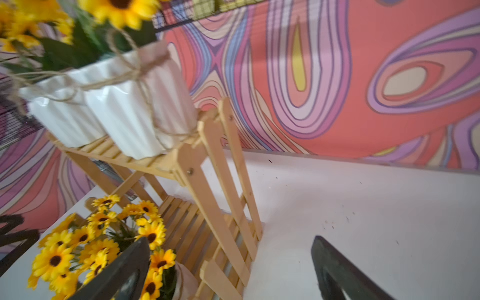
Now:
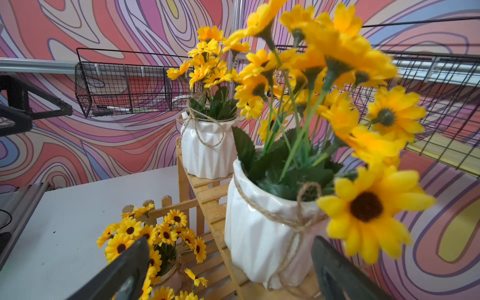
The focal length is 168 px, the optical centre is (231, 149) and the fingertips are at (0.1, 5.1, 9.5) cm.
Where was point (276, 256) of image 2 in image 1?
[143, 113]
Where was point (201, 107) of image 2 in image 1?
[30, 69]
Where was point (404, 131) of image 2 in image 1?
out of view
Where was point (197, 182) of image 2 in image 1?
[90, 147]
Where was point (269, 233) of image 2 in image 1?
[121, 96]
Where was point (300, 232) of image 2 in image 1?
[140, 79]
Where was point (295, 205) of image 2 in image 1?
[117, 57]
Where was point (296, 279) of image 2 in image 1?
[179, 125]
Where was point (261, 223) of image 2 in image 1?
[111, 93]
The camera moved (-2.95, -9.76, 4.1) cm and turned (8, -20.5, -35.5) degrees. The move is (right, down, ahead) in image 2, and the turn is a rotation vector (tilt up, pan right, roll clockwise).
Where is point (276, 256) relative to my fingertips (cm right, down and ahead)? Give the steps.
Same point in image 1: (143, 113)
Lens distortion: small
With the camera's turn undone = (143, 113) rotated by (-8, 20.5, 35.5) degrees = (233, 116)
Parallax in y = 116 - 256 = -140 px
Pixels from centre = 116 - 149 = -33 px
Depth = (focal length * move down - pixels from centre * move ahead) / parallax = (168 * (-9.76) - (-33) * 4.1) / (-140) = (-1639.68 - (-135.3)) / (-140) = -1504.38 / (-140) = 10.7 cm
Right of the camera ≈ 2.9 cm
Down from the camera ≈ 6.3 cm
Offset = (right, down, depth) - fingertips = (2.9, 6.3, 10.7) - (0.1, 5.1, 9.5) = (2.8, 1.2, 1.2) cm
Between the fingers? maybe
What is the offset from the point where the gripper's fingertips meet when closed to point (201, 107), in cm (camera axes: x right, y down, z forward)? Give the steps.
Same point in image 1: (30, 69)
Lens distortion: small
With the camera's turn undone = (30, 69) rotated by (-8, 20.5, 35.5) degrees = (190, 52)
Parallax in y = 52 - 107 = -55 px
Pixels from centre = 52 - 149 = -97 px
Depth = (focal length * move down - pixels from centre * move ahead) / parallax = (168 * (-9.76) - (-97) * 4.1) / (-55) = (-1639.68 - (-397.7)) / (-55) = -1241.98 / (-55) = 22.6 cm
Right of the camera ≈ -4.0 cm
Down from the camera ≈ -5.3 cm
Offset = (right, down, depth) - fingertips = (-4.0, -5.3, 22.6) - (0.1, 5.1, 9.5) = (-4.1, -10.4, 13.1) cm
Between the fingers? no
